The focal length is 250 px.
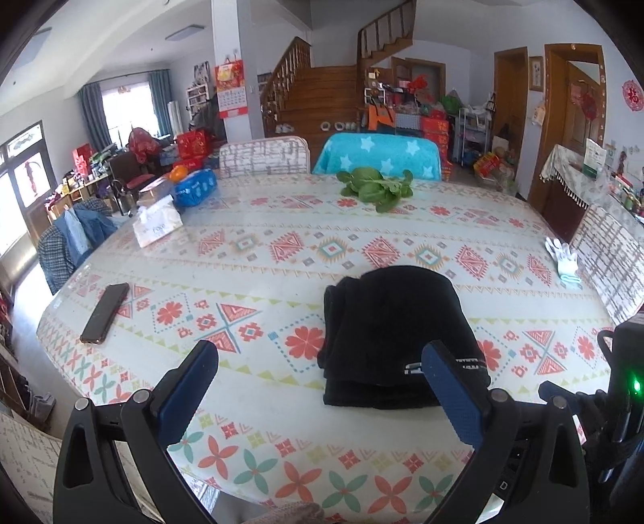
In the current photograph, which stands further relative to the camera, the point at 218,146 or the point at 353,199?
the point at 218,146

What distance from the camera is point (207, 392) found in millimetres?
267

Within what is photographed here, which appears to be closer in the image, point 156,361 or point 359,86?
point 156,361

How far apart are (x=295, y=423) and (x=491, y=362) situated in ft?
0.882

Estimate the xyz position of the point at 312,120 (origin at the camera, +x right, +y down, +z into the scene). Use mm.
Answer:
(-112, -2207, 3182)

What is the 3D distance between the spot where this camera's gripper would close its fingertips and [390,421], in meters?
0.185

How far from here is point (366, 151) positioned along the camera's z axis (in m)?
0.851

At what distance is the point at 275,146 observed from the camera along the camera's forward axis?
0.908m

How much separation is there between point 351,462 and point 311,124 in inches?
149.94

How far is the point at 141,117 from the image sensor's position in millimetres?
3517

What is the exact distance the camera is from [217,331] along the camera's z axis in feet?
1.127

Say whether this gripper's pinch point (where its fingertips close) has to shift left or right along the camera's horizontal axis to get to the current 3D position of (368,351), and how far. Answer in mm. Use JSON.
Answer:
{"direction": "right", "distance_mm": 53}

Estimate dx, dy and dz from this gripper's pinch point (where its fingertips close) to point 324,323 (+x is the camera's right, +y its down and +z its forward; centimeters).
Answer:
(0.6, 4.1, 21.7)

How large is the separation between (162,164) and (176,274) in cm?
370.9

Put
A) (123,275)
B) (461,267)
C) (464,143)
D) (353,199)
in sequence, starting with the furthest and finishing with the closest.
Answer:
(464,143), (353,199), (123,275), (461,267)

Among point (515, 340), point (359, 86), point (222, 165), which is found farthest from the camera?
point (359, 86)

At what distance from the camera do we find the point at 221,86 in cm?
202.5

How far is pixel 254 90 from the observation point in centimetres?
223.3

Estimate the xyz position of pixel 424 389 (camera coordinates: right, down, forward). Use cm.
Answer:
(11.6, 13.1, 23.4)

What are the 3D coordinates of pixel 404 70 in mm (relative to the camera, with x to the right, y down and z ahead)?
(1475, -3488, 3110)

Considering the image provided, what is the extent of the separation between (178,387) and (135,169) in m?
3.966

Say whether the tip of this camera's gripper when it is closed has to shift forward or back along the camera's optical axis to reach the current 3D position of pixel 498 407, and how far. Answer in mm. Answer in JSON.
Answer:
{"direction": "back", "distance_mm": 78}

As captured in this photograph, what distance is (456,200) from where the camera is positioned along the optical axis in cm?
64.2

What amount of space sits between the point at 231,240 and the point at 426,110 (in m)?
2.887

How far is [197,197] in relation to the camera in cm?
71.8

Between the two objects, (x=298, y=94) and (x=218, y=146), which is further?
(x=298, y=94)

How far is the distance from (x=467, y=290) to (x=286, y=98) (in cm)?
408.0
